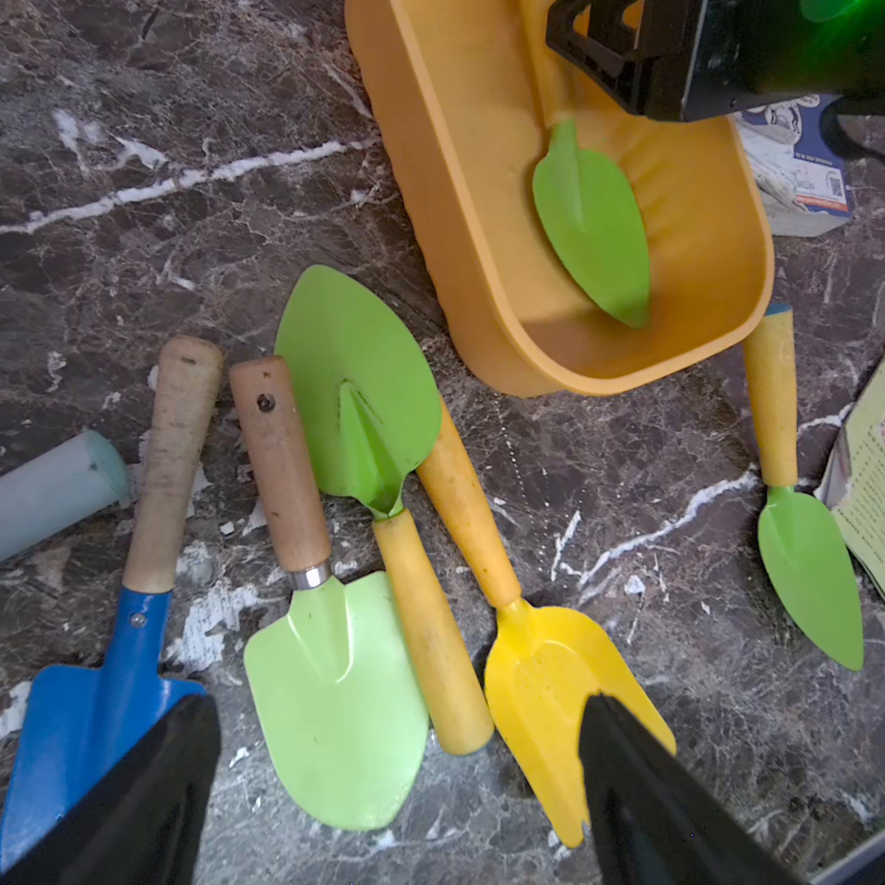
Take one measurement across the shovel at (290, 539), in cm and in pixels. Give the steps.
Real span ≈ 19.1 cm
Opposite edges: (239, 365), (376, 827)
Apparent span = √((376 − 239)² + (827 − 365)²) = 482 px
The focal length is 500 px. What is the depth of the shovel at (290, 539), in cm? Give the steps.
Distance = focal length × real span / apparent span = 500 × 19.1 / 482 = 19.8 cm
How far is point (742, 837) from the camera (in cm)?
6.4
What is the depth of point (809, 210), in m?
0.318
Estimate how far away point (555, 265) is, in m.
0.275
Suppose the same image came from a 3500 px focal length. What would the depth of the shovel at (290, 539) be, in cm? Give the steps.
Distance = focal length × real span / apparent span = 3500 × 19.1 / 482 = 138.7 cm
